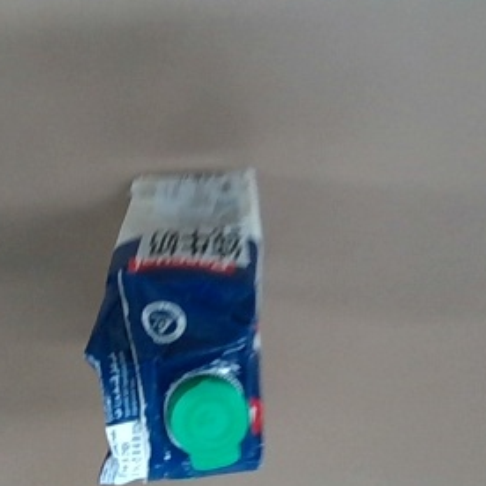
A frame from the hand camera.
* **gripper opening for the green cap (cm):** 3.2
* **camera range to the green cap (cm):** 26.2
